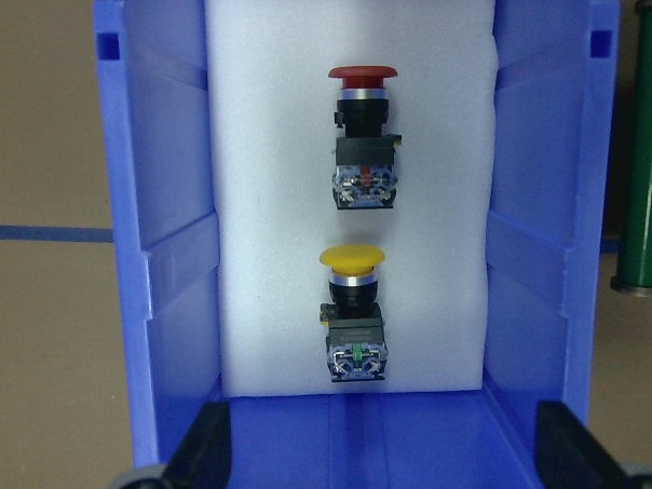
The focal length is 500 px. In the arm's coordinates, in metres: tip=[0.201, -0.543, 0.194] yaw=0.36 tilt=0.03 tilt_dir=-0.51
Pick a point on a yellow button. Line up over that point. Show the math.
Yellow button: pixel (349, 259)
Spot straight below the gripper: (367, 300)
Error right in the image: about -0.010 m
Error up in the image: about 0.024 m
Image right, in the arm's axes = (cos(yaw), sin(yaw)) = (cos(0.36), sin(0.36)) = (0.936, 0.352)
Image up, in the arm's axes = (-sin(yaw), cos(yaw)) = (-0.352, 0.936)
Move = error right * image right + error up * image up = -0.010 * (0.936, 0.352) + 0.024 * (-0.352, 0.936) = (-0.018, 0.019) m
Goal = tip + move = (0.201, -0.543) + (-0.018, 0.019) = (0.183, -0.524) m
Distance to move = sqrt((-0.018)^2 + 0.019^2) = 0.026 m
Already lined up (within 0.02 m)? 0.026 >= 0.02, so no
